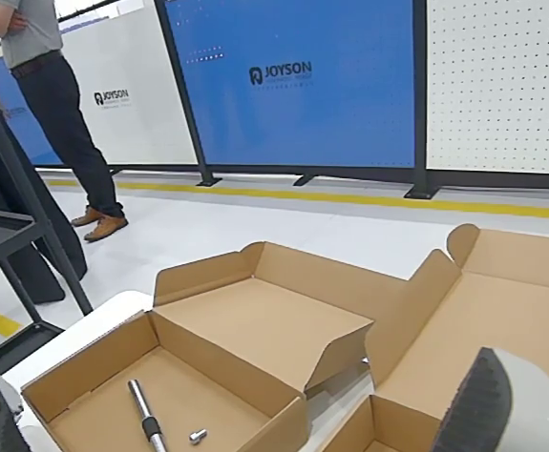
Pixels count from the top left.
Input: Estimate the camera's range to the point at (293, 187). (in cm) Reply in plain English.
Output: Measured from the camera, the point at (293, 187) is 266 centimeters away.
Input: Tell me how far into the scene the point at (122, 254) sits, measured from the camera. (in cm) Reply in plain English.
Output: The point at (122, 254) lies at roughly 227 centimeters from the camera.
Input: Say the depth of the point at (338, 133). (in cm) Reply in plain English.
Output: Seen from the camera, the point at (338, 133) lies at a depth of 238 centimeters.
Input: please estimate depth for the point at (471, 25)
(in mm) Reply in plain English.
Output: The point at (471, 25) is at a depth of 1932 millimeters.
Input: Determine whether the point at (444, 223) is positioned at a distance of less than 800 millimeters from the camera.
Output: no
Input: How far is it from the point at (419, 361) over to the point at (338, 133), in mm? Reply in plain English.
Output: Taking depth into account, the point at (419, 361) and the point at (338, 133) are 2021 millimeters apart.
